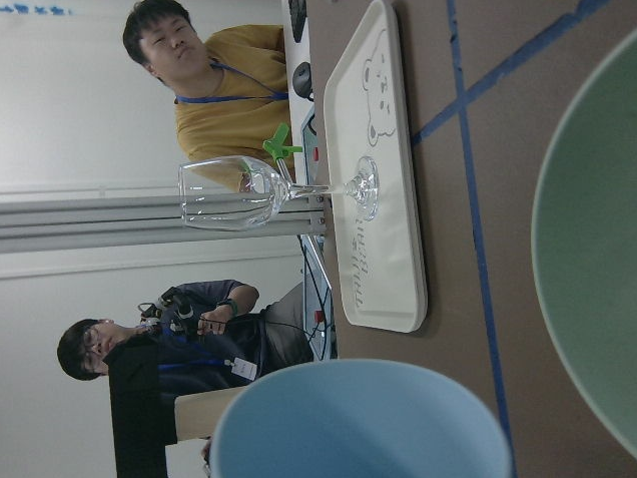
ok so the point at (413, 276) and the point at (406, 349), which one is further away from the camera in this shot
point at (406, 349)

ok so the point at (280, 142) and the point at (2, 145), which one is further away from the camera in this shot
point at (2, 145)

ok so the point at (580, 78) and the point at (577, 188), which one is further away from the camera in this shot
point at (580, 78)

Give me the direct distance from the point at (580, 78) to the point at (429, 296). Answer in centimeters. Digits only.
21.1

